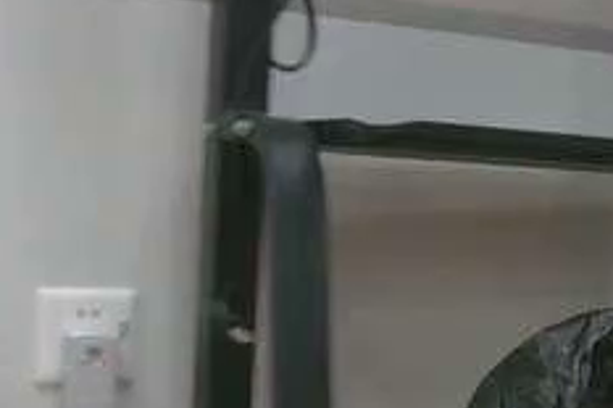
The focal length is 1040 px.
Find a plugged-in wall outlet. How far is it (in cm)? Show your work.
Location: (67, 309)
Opposite edges: (35, 335), (124, 335)
Apparent span = 124 - 35 = 89 px
Physical span ≈ 7.5 cm
Distance = focal length × physical span / apparent span = 1040 × 7.5 / 89 = 87.6 cm
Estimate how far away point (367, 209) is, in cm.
101.5
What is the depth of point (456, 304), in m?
1.076
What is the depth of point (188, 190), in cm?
93.3
